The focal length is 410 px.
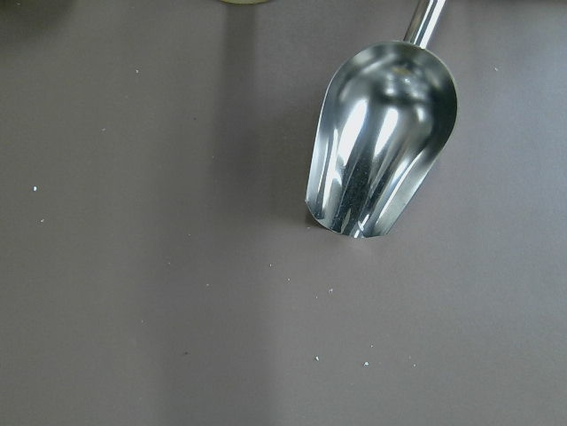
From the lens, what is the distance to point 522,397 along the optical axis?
323mm

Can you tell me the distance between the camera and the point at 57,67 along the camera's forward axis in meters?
0.35

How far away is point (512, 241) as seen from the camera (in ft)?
1.08

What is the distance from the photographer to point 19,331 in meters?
0.34

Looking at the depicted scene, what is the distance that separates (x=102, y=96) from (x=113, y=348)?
8.33 inches

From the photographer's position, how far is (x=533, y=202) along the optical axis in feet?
1.09

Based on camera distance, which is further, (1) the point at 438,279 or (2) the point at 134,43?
(2) the point at 134,43

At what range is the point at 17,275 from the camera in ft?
1.12

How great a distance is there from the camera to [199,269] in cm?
33.8

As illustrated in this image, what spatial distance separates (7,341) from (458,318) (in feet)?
1.22

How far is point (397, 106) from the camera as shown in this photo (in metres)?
0.31

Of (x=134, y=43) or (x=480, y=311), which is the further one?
(x=134, y=43)

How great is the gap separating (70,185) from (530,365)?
1.322 feet

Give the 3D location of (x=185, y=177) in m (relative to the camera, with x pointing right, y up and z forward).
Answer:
(-0.083, 0.028, 0.343)

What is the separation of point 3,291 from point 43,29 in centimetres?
22.7

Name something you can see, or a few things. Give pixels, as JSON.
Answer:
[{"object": "metal scoop", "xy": [381, 142]}]

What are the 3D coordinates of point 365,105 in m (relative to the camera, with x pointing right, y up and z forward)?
(0.061, 0.081, 0.311)
